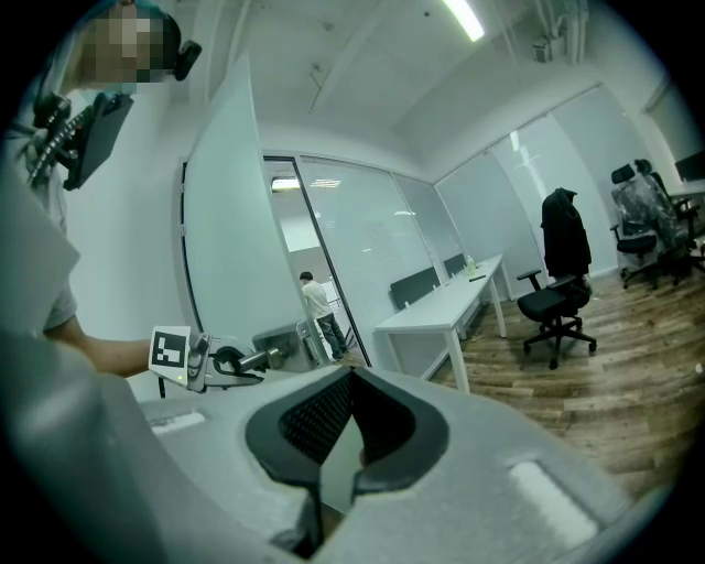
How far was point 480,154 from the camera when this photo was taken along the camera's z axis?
5.926 ft

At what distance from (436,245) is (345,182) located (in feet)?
4.456

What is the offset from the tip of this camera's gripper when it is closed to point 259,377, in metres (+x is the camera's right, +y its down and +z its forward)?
(-0.165, 0.117, 0.141)

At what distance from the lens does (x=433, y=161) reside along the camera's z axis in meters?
2.361

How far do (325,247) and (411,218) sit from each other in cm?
122.4

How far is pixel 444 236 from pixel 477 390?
1.967 metres

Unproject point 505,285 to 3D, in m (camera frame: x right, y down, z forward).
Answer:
(2.348, 0.065, 2.111)

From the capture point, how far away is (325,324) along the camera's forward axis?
281.2cm

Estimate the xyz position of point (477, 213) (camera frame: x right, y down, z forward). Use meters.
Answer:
(1.897, -1.074, 2.159)

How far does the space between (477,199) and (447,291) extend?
186.7cm

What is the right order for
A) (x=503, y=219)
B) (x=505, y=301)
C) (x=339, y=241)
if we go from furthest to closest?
1. (x=505, y=301)
2. (x=503, y=219)
3. (x=339, y=241)

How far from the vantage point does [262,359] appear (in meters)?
0.264

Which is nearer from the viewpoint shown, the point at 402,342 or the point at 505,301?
the point at 402,342

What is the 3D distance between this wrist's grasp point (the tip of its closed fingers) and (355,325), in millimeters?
1072

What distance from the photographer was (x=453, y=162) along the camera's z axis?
214.1 cm

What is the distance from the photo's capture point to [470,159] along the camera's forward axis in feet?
6.371

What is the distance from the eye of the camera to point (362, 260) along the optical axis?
132.1 cm

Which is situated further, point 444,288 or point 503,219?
point 503,219

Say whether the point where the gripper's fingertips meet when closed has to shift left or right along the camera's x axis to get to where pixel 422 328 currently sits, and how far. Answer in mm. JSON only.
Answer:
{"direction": "right", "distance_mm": 365}

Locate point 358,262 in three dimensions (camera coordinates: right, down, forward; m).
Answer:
(0.019, -0.149, 1.294)

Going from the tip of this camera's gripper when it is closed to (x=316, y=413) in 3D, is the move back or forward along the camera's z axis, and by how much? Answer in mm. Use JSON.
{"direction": "back", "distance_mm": 39}

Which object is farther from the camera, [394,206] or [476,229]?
[476,229]

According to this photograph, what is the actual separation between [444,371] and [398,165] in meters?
2.643

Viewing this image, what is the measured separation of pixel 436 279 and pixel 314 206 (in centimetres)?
144.0

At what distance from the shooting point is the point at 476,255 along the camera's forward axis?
234.6 cm

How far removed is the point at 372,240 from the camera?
143.6 centimetres

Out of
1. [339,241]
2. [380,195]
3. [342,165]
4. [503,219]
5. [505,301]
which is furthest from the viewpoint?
[505,301]
